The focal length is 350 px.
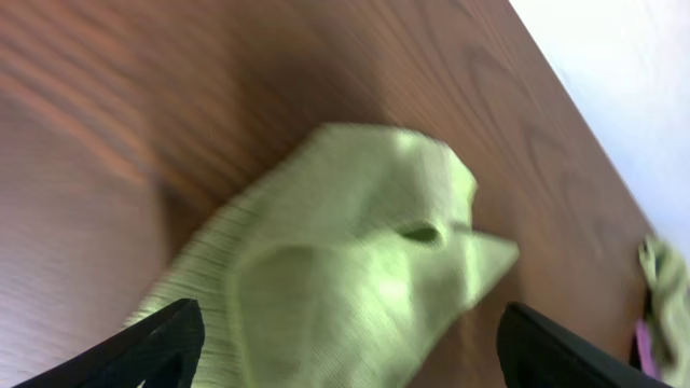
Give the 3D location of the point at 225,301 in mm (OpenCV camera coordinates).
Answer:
(-68, 59, 195)

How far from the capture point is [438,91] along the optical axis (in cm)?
29.9

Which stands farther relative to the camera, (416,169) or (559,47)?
(559,47)

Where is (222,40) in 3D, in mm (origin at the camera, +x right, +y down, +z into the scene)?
(-72, -89, 200)

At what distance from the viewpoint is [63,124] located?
158 millimetres

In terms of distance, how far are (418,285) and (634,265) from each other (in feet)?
1.500

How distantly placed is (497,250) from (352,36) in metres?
0.227

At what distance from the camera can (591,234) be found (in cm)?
45.0

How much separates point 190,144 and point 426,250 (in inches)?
7.05

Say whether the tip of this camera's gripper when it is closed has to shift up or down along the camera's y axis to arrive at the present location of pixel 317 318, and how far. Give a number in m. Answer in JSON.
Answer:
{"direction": "down", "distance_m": 0.046}

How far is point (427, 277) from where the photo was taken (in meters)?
0.276

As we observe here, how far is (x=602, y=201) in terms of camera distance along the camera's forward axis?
47.3cm

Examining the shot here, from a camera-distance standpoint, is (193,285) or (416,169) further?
(416,169)

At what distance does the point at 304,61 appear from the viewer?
0.229 metres

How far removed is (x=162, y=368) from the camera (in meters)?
0.079

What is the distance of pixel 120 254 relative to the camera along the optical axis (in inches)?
6.64

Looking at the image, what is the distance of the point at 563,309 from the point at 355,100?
350 millimetres

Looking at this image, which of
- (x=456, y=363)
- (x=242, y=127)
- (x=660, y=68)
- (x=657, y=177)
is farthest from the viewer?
(x=657, y=177)

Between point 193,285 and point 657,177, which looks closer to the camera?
point 193,285

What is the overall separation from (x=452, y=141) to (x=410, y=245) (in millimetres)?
106

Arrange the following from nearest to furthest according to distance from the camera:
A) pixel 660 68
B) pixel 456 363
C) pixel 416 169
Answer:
pixel 416 169
pixel 456 363
pixel 660 68

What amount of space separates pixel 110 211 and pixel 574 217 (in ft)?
1.541

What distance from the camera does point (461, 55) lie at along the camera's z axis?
1.046ft

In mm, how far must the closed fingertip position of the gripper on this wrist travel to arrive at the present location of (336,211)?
123

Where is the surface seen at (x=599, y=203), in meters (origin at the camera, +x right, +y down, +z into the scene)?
(0.340, 0.012, 0.469)

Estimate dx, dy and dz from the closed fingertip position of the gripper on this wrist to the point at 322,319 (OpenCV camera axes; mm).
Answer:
(-15, 48, 133)

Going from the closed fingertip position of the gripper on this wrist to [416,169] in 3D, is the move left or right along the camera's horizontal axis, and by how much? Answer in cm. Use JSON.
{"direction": "right", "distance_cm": 4.8}
